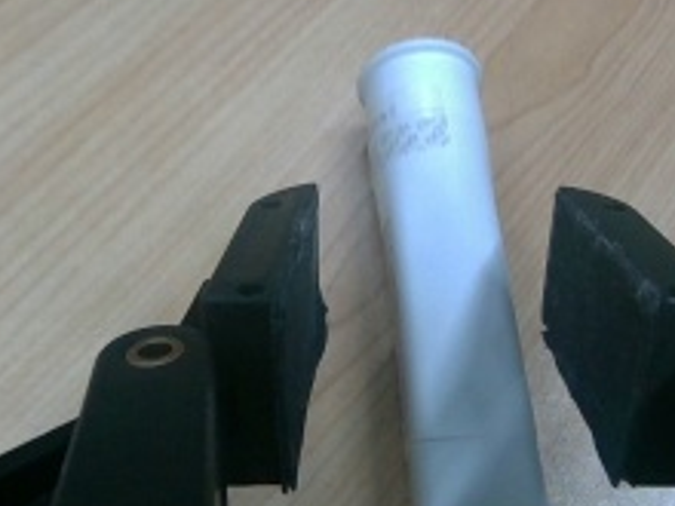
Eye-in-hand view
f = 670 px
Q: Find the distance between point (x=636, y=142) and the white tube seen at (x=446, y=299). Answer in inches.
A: 3.0in.
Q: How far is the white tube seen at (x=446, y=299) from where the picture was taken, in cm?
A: 10.3cm.
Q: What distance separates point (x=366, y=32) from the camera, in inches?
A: 6.6in.
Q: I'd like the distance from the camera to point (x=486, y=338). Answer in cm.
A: 9.1cm.
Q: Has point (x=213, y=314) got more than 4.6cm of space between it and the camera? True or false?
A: True.
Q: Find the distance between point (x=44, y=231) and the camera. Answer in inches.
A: 5.8in.
